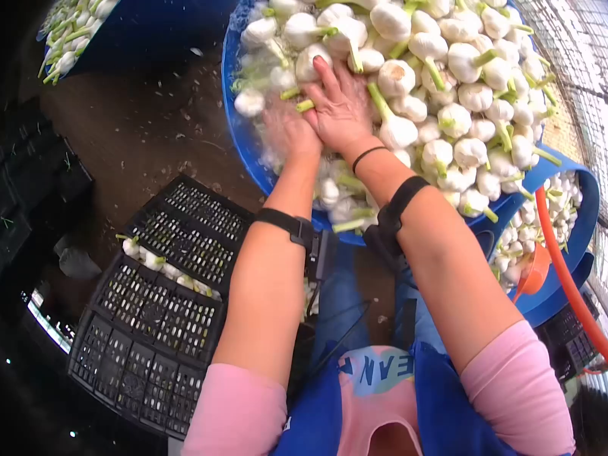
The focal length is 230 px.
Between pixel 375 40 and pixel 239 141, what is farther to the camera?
pixel 239 141

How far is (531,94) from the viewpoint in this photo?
21.0 centimetres

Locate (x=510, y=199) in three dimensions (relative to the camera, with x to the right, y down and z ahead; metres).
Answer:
(0.425, -0.061, 0.339)

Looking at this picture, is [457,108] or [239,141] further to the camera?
[239,141]

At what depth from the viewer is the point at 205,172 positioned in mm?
983

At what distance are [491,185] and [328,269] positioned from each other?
0.332 metres

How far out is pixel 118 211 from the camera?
4.061 feet

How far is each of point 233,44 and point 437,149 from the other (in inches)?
13.68

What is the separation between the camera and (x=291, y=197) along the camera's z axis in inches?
11.43

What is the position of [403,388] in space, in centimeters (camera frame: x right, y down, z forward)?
(9.5, 16.5, 18.0)

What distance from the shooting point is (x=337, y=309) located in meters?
0.584

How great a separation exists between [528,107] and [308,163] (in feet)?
1.284

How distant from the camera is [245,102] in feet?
1.030

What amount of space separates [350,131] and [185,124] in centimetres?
83.6

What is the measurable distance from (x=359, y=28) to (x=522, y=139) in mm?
307

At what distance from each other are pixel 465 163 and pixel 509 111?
0.122 meters

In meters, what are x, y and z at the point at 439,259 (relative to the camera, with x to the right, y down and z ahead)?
(0.124, 0.029, 0.188)

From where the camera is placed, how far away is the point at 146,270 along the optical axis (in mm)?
619

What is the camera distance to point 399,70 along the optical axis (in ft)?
0.744

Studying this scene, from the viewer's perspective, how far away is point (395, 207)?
23.6 cm
